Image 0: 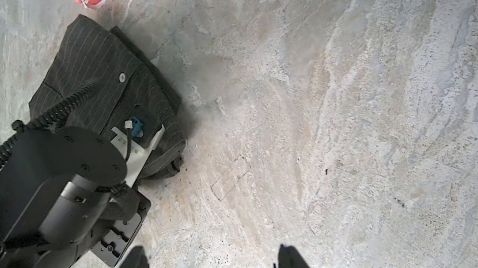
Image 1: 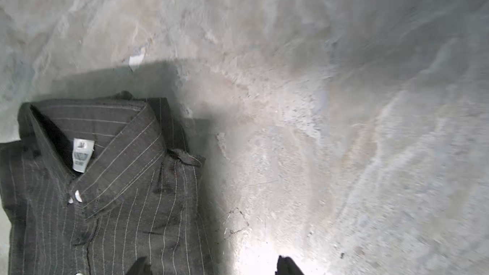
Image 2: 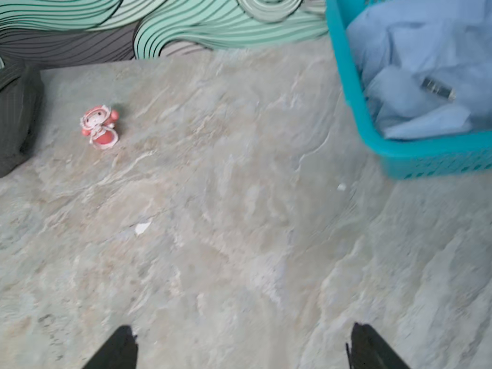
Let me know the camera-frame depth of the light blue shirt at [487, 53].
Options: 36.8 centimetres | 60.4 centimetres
36.8 centimetres
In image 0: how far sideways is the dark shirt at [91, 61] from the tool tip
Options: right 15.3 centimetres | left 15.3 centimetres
left 15.3 centimetres
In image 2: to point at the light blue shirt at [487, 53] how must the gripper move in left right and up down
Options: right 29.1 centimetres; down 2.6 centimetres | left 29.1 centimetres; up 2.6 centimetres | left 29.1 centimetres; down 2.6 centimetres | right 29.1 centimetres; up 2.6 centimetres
right 29.1 centimetres; up 2.6 centimetres
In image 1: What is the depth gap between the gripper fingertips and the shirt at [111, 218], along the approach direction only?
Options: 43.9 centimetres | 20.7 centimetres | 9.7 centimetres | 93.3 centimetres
9.7 centimetres
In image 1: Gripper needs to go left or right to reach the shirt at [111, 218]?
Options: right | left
left
